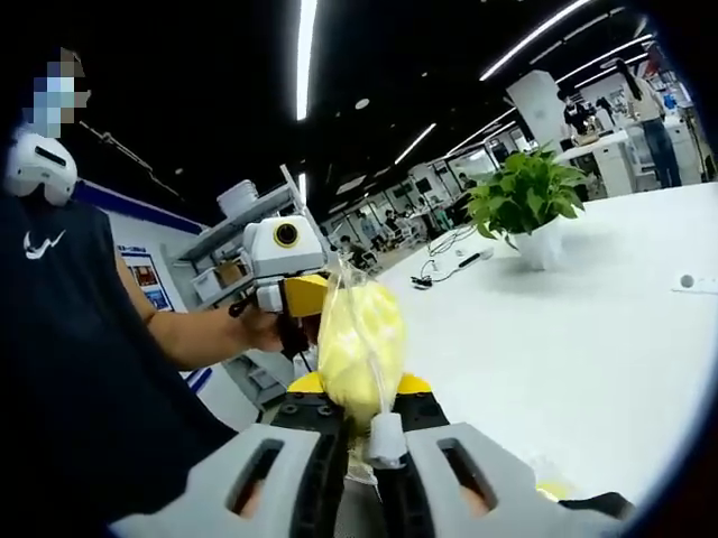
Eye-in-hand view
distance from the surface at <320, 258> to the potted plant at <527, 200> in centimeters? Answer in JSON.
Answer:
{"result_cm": 47.1}
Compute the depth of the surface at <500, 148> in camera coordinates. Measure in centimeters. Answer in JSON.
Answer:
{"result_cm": 432.5}
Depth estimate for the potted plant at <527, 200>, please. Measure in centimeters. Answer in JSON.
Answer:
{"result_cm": 41.9}
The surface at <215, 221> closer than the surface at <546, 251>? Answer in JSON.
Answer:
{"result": false}
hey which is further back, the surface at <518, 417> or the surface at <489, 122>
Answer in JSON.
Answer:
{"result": "surface at <489, 122>"}
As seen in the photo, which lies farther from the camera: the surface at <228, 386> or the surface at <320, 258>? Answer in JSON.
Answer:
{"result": "surface at <228, 386>"}
